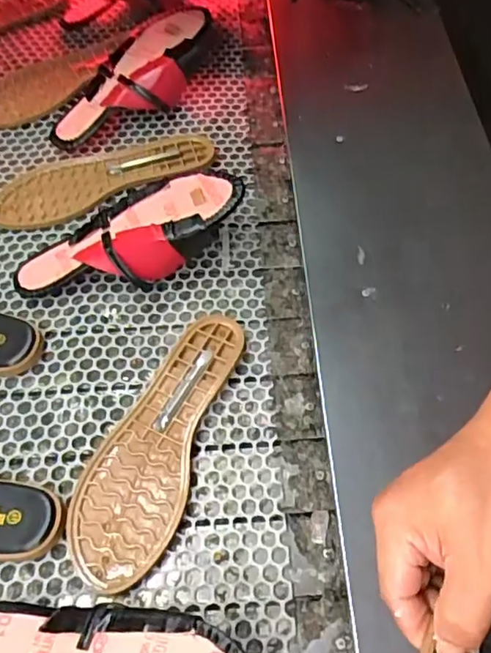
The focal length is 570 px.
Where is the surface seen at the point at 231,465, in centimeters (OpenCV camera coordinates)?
(-1.2, 12.3, 49.9)

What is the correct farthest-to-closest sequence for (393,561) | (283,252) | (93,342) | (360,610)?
(283,252)
(93,342)
(360,610)
(393,561)

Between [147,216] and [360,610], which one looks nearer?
[360,610]

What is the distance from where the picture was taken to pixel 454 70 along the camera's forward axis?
0.712 m

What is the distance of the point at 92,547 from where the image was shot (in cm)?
45.8

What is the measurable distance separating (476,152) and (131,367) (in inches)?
18.30

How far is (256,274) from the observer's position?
0.613 meters

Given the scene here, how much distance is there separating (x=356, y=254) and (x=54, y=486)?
37.0 cm

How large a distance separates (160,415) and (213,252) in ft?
0.651

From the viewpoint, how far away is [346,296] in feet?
1.884

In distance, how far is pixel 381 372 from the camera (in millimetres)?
515

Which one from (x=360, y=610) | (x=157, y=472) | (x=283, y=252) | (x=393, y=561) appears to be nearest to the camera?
(x=393, y=561)

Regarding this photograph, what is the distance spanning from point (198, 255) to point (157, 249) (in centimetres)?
6.8

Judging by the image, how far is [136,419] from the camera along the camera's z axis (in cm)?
51.7

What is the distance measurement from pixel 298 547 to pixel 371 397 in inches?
5.73

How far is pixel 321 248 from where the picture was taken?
610 millimetres

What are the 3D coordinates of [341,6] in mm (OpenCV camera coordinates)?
(142, -467, 852)

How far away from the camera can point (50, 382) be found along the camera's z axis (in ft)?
1.808

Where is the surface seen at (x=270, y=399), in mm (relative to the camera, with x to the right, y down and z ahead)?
(24, 69, 531)

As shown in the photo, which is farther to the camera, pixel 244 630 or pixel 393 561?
pixel 244 630

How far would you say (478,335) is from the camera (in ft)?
1.729

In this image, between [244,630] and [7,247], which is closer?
[244,630]

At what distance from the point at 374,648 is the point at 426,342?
0.881ft
